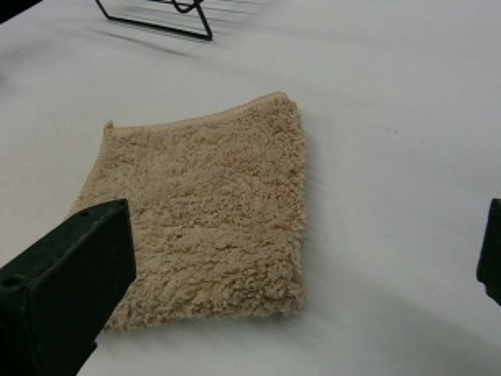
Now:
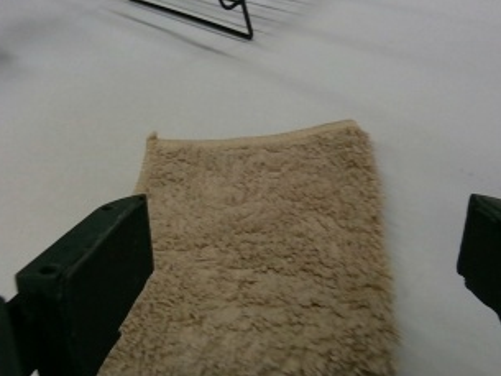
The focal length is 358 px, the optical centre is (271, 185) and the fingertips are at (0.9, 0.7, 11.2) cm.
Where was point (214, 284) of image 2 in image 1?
[147, 240]
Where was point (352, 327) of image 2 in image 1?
[255, 260]
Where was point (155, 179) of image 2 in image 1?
[108, 161]
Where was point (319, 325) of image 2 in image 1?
[228, 262]
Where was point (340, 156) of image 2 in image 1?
[268, 124]
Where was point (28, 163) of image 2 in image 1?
[9, 164]
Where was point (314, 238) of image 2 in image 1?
[239, 195]
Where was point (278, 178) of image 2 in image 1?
[215, 149]
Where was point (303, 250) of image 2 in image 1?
[227, 205]
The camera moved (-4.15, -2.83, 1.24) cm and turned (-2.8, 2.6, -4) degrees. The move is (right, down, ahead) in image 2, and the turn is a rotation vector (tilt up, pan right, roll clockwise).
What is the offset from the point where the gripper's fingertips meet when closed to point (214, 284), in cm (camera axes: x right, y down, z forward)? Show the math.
Match in image 1: (147, 240)
Lens distortion: small
Corrected for the turn = (147, 240) rotated by (2.8, -2.6, 4) degrees = (126, 214)
Disparity in x = 126 - 214 = -88 px
Pixels from centre = 126 - 271 = -145 px
Depth = (focal length × move right - pixels from centre × move ahead) / disparity = (358 × (-4.15) - (-145) × 1.24) / (-88) = (-1485.7 - (-179.8)) / (-88) = -1305.9 / (-88) = 14.8 cm
Right of the camera = (x - centre x) × depth / focal length = (214 - 271) × 14.8 / 358 = -2.4 cm
Down from the camera = (y - centre y) × depth / focal length = (284 - 185) × 14.8 / 358 = 4.1 cm
From the fingertips = (right, down, depth) - fingertips = (-2.4, 4.1, 14.8) - (0.9, 0.7, 11.2) = (-3.3, 3.4, 3.6) cm
Would closing now pinch that exact spot? no
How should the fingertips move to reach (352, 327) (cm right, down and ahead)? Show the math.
Match in image 1: (255, 260)
Lens distortion: small
Corrected for the turn = (255, 260) rotated by (2.8, -2.6, 4) degrees = (234, 240)
Disparity in x = 234 - 352 = -118 px
Pixels from centre = 234 - 271 = -37 px
Depth = (focal length × move right - pixels from centre × move ahead) / disparity = (358 × (-4.15) - (-37) × 1.24) / (-118) = (-1485.7 - (-45.88)) / (-118) = -1439.82 / (-118) = 12.2 cm
Right of the camera = (x - centre x) × depth / focal length = (352 - 271) × 12.2 / 358 = 2.8 cm
Down from the camera = (y - centre y) × depth / focal length = (327 - 185) × 12.2 / 358 = 4.8 cm
From the fingertips = (right, down, depth) - fingertips = (2.8, 4.8, 12.2) - (0.9, 0.7, 11.2) = (1.9, 4.1, 1.0) cm
Would closing now pinch that exact spot? no
